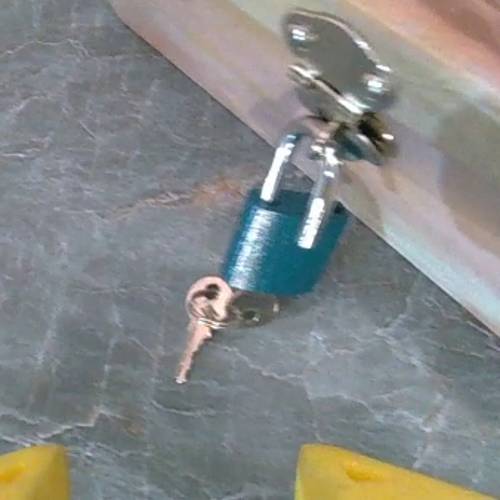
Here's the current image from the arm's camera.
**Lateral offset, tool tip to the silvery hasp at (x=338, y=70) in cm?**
right by 2.5 centimetres

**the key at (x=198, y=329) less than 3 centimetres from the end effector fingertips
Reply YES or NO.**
NO

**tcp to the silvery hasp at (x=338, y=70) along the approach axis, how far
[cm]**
approx. 2.8 centimetres

